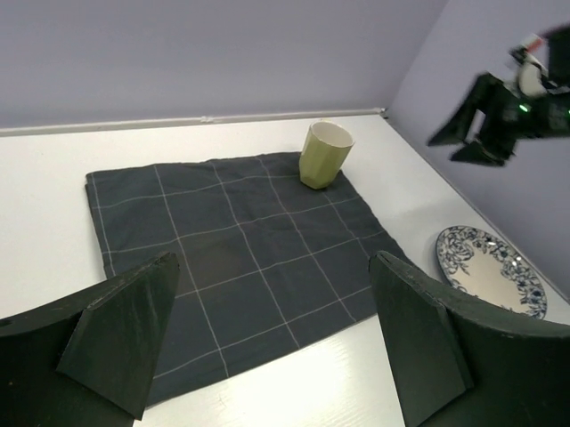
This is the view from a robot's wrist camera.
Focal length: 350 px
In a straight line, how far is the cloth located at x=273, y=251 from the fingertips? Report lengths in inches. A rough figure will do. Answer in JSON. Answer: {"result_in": 16}
